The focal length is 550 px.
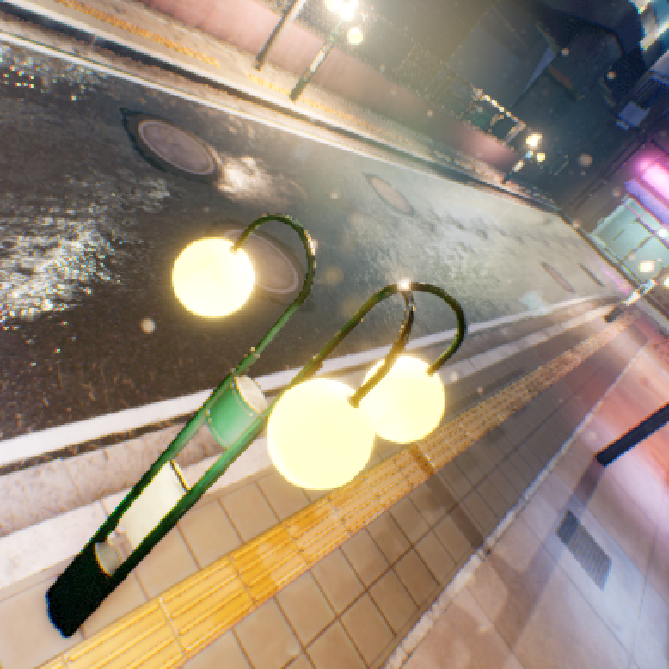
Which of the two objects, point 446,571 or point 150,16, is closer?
point 446,571

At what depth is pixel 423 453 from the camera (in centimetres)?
549

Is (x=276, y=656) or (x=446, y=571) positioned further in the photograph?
(x=446, y=571)

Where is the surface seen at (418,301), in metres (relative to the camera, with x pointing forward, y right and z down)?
(8.60, 1.34, -0.55)

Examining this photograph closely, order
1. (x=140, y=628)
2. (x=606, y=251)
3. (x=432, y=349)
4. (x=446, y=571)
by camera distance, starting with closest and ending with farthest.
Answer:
(x=140, y=628) → (x=446, y=571) → (x=432, y=349) → (x=606, y=251)

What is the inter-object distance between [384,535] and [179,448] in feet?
8.81

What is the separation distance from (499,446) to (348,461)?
5597 mm

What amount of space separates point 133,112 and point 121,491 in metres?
5.28

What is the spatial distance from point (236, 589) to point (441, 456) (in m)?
2.79

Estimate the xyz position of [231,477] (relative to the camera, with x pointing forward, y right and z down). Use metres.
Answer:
(3.89, -0.69, 0.94)

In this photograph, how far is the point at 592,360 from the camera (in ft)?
39.0

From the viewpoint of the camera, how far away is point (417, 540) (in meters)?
4.61

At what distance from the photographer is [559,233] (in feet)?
82.0

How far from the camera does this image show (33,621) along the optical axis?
8.86 feet

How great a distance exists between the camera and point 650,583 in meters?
6.59

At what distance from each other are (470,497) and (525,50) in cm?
7100

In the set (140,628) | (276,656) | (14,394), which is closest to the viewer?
(140,628)

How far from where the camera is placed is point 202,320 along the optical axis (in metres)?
5.11

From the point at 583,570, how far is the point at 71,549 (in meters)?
5.06

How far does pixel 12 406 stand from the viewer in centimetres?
351

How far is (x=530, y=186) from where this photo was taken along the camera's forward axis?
29.3m

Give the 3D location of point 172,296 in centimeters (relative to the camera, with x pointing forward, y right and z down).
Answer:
(508, -146, -37)

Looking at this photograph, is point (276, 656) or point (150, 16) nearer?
point (276, 656)
